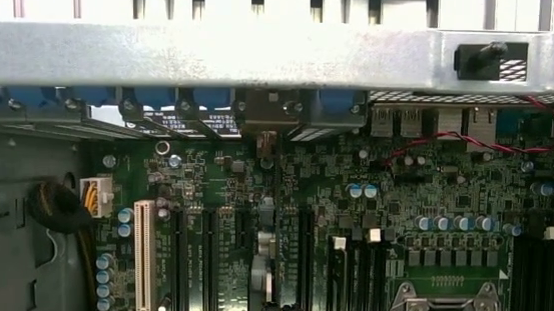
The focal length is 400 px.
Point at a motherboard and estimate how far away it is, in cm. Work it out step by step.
Pixel: (380, 228)
Opposite edges: (98, 247), (514, 250)
Size in pixels = √((514 - 98)² + (250 - 247)²) = 416 px
Physical size ≈ 27.4 cm
Distance = focal length · physical size / size in pixels = 400 · 27.4 / 416 = 26.3 cm
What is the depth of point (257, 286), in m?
0.189
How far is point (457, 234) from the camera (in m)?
0.257
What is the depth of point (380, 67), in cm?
10.1
